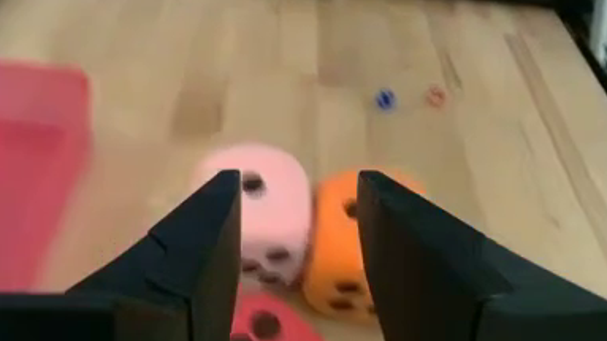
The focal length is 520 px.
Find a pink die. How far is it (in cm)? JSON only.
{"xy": [276, 183], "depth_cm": 36.1}
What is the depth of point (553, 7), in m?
0.71
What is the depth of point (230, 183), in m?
0.10
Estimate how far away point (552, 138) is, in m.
0.54
